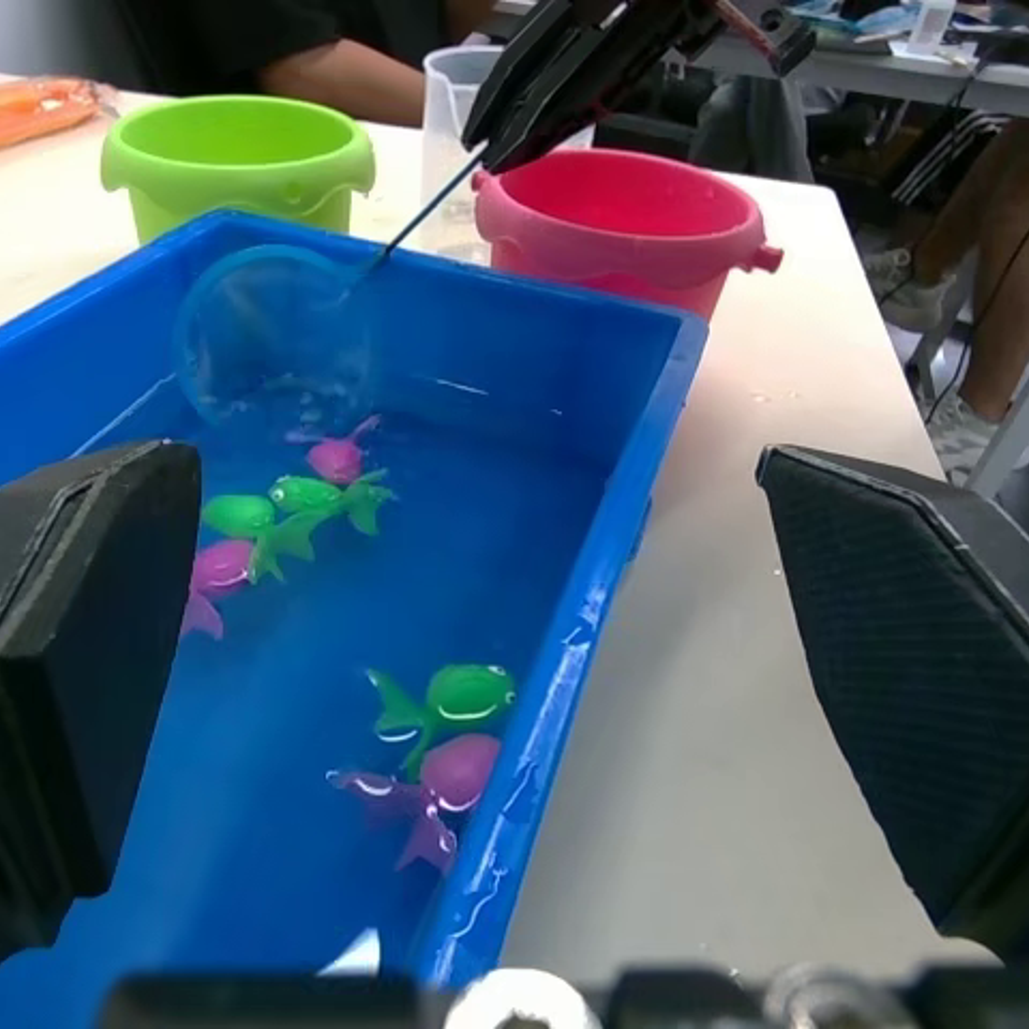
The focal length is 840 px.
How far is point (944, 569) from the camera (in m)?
0.067
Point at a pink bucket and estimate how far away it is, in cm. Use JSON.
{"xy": [554, 224], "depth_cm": 29.1}
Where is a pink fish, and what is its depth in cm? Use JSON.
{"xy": [335, 459], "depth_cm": 30.0}
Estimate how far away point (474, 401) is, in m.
0.308
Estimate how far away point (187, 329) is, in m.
0.307
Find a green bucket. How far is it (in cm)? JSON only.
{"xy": [316, 172], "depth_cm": 32.6}
